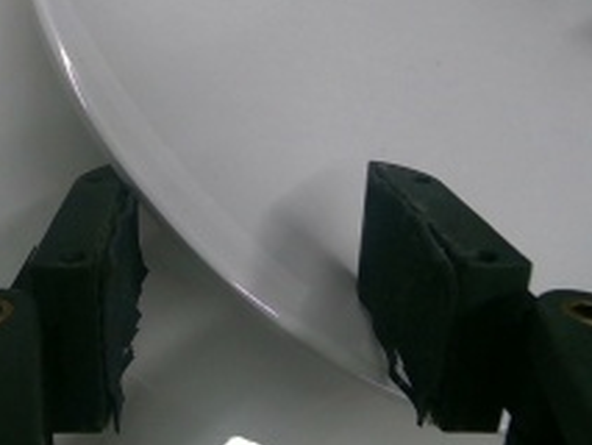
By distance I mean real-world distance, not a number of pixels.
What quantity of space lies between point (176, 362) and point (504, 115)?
4.24 inches

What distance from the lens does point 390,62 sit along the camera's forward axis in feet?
0.484

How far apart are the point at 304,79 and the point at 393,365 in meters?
0.062

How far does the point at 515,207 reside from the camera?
0.143 metres

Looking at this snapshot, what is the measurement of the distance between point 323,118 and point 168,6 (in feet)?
0.123

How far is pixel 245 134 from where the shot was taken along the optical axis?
0.104 metres

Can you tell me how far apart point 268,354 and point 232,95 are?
46 mm

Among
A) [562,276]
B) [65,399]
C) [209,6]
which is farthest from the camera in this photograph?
[562,276]

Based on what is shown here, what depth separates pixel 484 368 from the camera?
0.076 m

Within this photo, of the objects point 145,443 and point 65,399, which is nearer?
point 65,399

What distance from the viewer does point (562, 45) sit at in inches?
7.28

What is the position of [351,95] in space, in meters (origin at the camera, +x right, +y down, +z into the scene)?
(0.012, -0.027, 0.132)

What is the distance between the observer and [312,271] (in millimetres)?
96

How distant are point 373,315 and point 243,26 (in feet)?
0.206

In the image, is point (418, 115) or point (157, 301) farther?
point (418, 115)

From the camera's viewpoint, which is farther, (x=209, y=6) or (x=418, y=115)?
(x=418, y=115)

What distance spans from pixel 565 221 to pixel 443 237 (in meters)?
0.083

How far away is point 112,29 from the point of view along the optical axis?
9.5cm

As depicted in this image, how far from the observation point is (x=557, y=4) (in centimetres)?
19.1

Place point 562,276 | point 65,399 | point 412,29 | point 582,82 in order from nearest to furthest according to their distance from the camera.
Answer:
point 65,399, point 562,276, point 412,29, point 582,82

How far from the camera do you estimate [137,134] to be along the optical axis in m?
0.089

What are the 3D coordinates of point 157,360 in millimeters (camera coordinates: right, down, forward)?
(-23, 23, 98)

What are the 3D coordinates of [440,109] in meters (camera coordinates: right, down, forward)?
(0.034, -0.027, 0.149)
